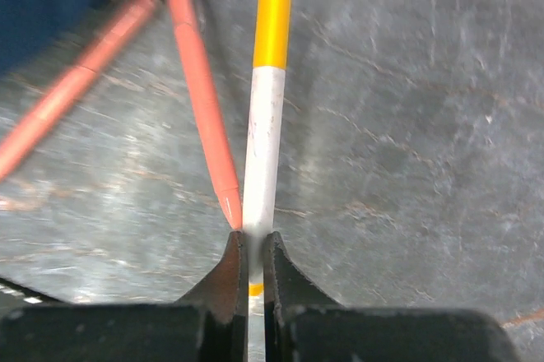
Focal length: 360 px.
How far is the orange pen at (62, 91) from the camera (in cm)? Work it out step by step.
Real size ≈ 1.4 cm
Edges: (53, 84), (74, 102)
Size in pixels = sqrt((74 - 53)^2 + (102 - 84)^2) = 28 px
Depth = focal length * real size / size in pixels = 360 * 1.4 / 28 = 18.0 cm
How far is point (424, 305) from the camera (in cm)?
21.1
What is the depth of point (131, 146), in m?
0.189
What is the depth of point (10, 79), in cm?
18.1
